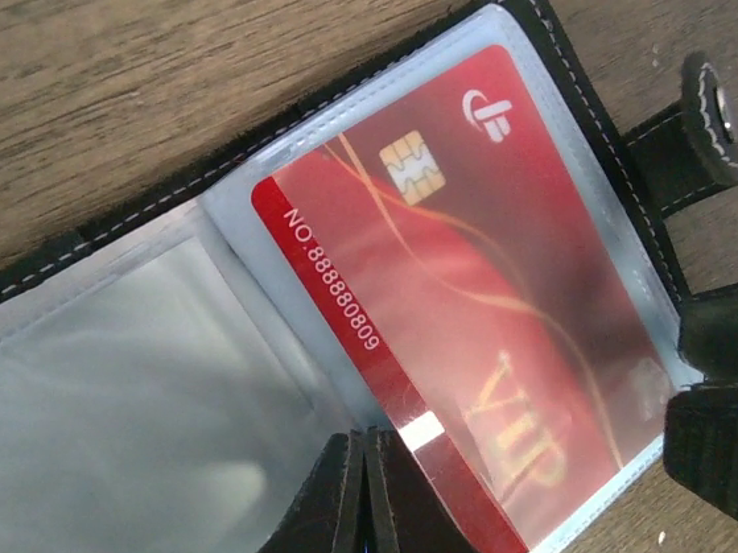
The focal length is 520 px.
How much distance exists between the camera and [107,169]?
87 mm

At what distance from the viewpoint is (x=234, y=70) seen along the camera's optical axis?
93mm

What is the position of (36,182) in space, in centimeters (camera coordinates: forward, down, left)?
(8.4, -1.6, 5.5)

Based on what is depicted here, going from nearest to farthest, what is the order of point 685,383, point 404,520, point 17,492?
1. point 404,520
2. point 17,492
3. point 685,383

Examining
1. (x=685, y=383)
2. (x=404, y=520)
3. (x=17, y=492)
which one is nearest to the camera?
(x=404, y=520)

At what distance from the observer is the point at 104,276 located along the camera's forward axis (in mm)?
86

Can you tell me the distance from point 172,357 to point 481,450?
5.8cm

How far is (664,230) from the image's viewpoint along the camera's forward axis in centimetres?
11.5

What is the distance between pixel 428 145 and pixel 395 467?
2.07 inches

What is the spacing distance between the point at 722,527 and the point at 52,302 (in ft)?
0.53

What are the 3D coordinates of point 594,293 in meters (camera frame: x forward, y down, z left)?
(0.101, 0.003, -0.044)

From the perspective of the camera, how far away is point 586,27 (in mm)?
115

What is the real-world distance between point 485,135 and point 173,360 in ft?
0.22

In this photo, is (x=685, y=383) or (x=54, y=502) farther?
(x=685, y=383)

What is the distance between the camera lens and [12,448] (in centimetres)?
8.4

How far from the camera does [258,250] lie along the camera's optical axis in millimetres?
86

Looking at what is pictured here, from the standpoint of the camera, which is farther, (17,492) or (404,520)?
(17,492)

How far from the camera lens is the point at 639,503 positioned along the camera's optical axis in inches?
4.82

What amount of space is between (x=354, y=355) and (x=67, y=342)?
4.8cm

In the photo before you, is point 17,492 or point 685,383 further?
point 685,383

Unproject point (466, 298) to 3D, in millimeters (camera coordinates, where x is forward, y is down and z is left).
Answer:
(92, 4, -17)

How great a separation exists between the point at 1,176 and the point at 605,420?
118 mm

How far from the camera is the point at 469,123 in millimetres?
92
